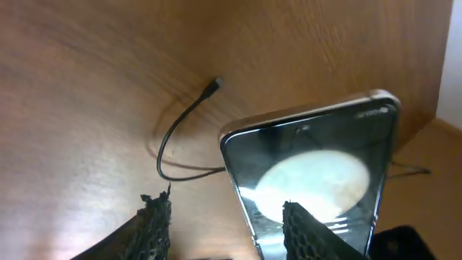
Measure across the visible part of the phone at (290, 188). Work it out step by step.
Physical size ≈ 6.9 cm
Edge pixels: (239, 200), (386, 168)
Size in pixels = √((386 - 239)² + (200 - 168)²) = 150 px
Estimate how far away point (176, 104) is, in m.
0.26
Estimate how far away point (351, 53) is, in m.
0.36
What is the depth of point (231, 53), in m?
0.26
